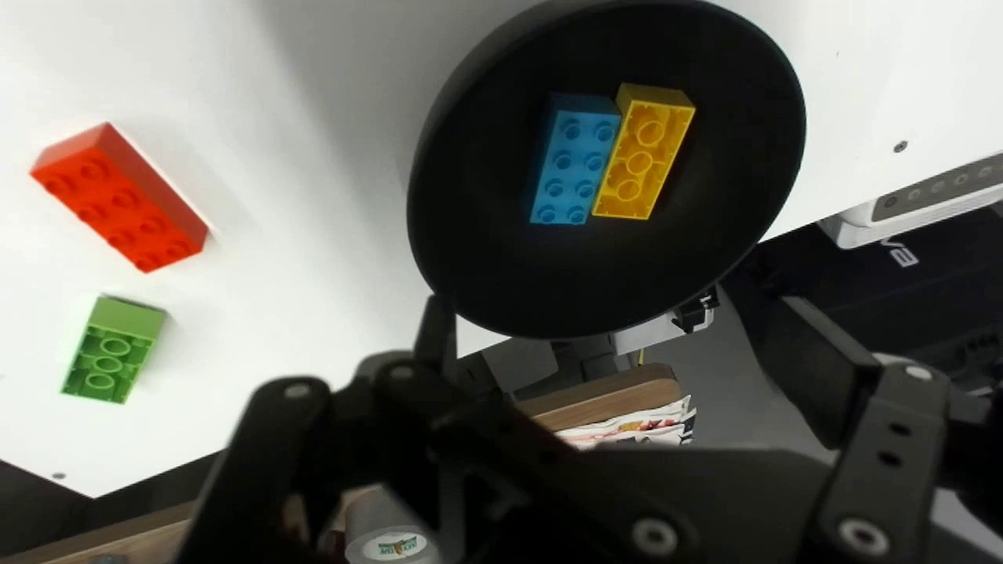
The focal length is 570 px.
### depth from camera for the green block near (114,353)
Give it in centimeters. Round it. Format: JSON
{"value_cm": 31}

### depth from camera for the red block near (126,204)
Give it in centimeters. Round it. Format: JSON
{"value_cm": 25}

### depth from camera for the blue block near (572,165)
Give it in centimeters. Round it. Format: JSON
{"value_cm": 27}

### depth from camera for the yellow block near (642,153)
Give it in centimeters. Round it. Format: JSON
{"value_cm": 27}

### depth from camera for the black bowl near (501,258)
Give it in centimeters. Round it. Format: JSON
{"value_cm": 30}

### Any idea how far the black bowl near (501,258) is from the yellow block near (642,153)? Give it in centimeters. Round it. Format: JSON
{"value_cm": 9}

